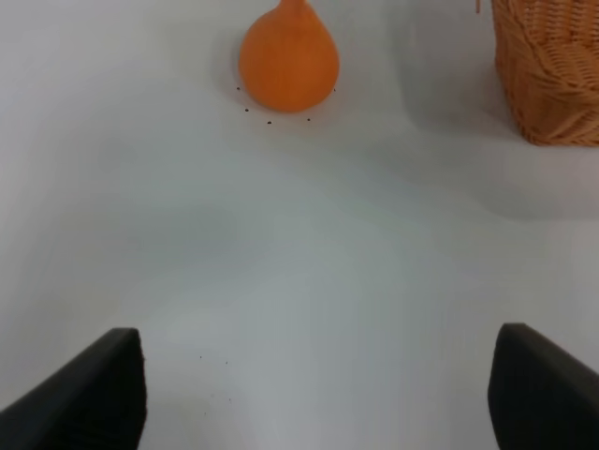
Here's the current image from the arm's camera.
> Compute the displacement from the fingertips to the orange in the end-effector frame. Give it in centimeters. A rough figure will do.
1 left / 2 up / 35 forward
